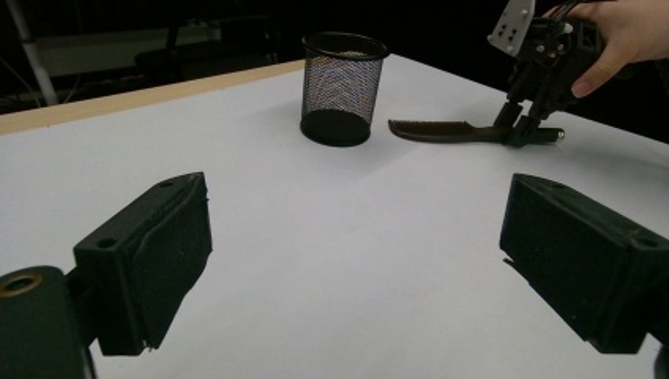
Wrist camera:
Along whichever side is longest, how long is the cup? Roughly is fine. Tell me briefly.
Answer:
Estimated 13cm.
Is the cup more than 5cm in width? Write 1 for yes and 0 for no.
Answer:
1
